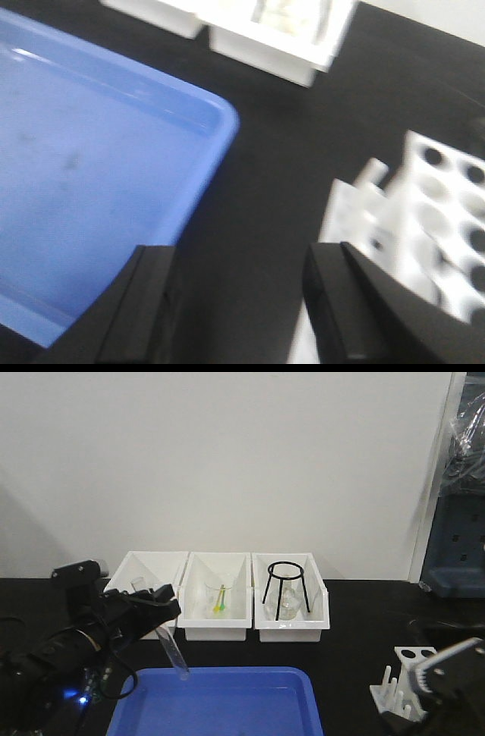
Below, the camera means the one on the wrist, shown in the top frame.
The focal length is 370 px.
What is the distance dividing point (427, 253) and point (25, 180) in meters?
0.325

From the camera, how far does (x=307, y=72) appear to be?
443mm

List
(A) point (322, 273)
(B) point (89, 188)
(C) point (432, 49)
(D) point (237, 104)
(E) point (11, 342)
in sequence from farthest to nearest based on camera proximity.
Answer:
(C) point (432, 49), (D) point (237, 104), (B) point (89, 188), (E) point (11, 342), (A) point (322, 273)

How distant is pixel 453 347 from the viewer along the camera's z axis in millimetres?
62

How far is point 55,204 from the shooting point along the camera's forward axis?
1.057 feet

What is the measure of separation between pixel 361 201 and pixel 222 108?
165 mm

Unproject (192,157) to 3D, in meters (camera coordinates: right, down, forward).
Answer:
(-0.048, -0.014, 0.377)

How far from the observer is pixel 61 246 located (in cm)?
30.0

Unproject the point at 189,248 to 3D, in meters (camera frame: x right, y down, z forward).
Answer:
(-0.044, 0.066, 0.323)

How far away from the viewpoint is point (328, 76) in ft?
1.652

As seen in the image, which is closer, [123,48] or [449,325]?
[449,325]

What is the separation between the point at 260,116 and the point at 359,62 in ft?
0.660

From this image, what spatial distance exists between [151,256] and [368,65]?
513mm

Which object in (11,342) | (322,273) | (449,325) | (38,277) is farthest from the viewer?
(38,277)

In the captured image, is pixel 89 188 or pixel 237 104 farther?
pixel 237 104

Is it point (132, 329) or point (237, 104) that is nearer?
point (132, 329)

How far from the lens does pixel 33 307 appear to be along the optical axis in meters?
0.264

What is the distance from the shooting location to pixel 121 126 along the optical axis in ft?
1.264

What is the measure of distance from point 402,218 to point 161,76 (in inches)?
10.86

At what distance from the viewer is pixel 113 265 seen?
29.9 centimetres

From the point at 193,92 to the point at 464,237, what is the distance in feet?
0.903

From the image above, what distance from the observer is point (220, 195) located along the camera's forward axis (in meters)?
0.360

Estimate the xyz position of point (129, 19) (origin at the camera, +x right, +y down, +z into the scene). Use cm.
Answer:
(-14.5, -19.9, 49.7)
